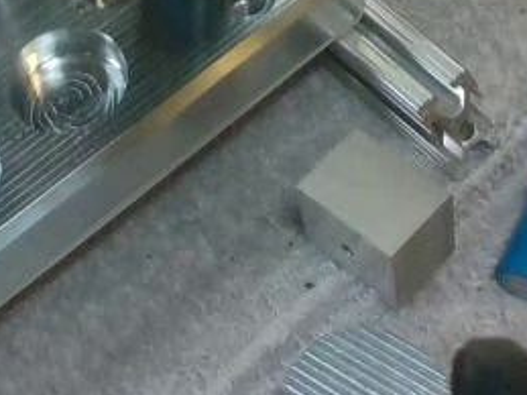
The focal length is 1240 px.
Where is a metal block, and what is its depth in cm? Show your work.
Pixel: (379, 212)
Opposite edges: (322, 162), (438, 264)
Span in the image = sqrt((438 - 322)**2 + (264 - 162)**2) = 154 px
True span ~ 5.1 cm
Depth = focal length * true span / span in the image = 1240 * 5.1 / 154 = 41.1 cm
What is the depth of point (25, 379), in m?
0.413
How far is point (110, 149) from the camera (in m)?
0.394
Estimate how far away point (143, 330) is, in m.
0.417
